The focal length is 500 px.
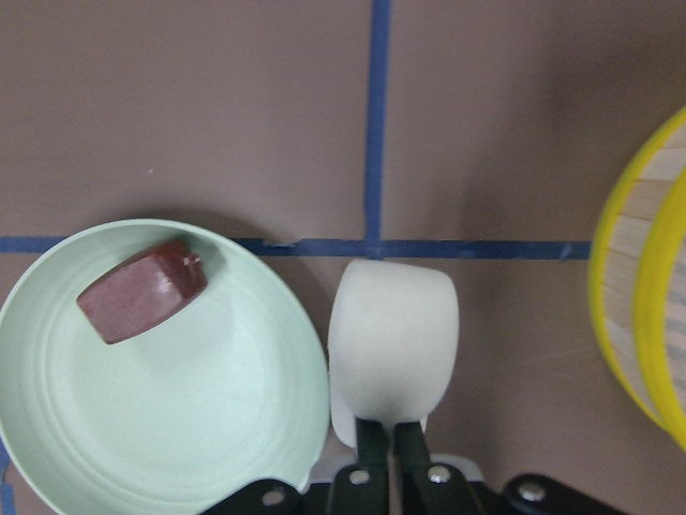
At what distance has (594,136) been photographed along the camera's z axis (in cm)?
26.2

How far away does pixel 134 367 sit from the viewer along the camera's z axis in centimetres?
30.4

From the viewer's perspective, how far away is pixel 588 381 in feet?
0.94

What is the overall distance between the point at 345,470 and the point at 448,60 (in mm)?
218

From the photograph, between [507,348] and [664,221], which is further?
[507,348]

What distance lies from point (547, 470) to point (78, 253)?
300 mm

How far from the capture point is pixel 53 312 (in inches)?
11.61

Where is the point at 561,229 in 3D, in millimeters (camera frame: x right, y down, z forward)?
(118, -17, 272)

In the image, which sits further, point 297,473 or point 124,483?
point 124,483

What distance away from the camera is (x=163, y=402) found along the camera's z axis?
0.31 meters

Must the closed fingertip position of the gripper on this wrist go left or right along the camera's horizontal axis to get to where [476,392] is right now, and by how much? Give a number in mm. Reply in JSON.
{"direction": "right", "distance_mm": 64}

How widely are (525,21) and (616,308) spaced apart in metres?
0.15

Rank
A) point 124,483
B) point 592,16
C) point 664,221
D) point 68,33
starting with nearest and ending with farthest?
1. point 664,221
2. point 592,16
3. point 68,33
4. point 124,483

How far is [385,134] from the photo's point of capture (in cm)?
27.1

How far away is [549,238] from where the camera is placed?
0.897 ft

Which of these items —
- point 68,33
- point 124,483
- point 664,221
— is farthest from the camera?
point 124,483

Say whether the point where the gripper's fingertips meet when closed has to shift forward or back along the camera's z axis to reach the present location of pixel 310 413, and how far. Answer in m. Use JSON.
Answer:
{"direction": "forward", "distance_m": 0.124}

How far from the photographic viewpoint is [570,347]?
0.929 feet

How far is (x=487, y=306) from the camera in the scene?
0.928 ft

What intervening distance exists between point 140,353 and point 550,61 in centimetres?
28.4

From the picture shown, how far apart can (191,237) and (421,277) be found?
16.5 cm

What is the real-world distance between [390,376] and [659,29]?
0.24 meters

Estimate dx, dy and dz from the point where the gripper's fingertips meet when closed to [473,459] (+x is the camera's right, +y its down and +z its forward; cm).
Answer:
(6.4, 6.3, 13.9)

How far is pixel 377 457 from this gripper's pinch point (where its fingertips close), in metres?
0.04

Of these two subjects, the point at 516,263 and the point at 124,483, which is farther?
the point at 124,483

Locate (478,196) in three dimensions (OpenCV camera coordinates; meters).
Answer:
(0.073, -0.034, 0.272)

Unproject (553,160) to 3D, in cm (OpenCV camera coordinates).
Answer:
(11.1, -5.3, 26.6)
